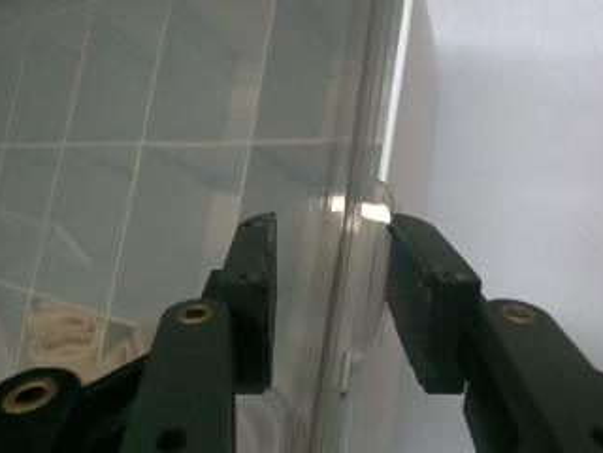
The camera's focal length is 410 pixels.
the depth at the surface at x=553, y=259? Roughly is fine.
~155mm
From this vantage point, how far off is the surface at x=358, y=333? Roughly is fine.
~91mm
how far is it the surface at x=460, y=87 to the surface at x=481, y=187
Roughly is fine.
~47mm
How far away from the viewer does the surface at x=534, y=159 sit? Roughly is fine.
~163mm
